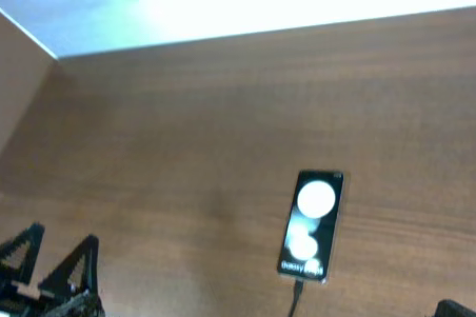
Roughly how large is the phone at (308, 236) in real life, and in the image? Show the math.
Real span ≈ 16.5 cm
Edge pixels: (301, 278), (320, 171)
Apparent span = sqrt((320 - 301)^2 + (278 - 171)^2) = 109 px
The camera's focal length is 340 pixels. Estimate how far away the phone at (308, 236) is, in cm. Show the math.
Depth = focal length * real span / apparent span = 340 * 16.5 / 109 = 51.5 cm
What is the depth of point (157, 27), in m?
0.789
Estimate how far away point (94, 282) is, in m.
0.387
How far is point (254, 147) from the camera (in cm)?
60.3
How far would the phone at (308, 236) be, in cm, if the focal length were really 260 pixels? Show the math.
Depth = focal length * real span / apparent span = 260 * 16.5 / 109 = 39.4 cm
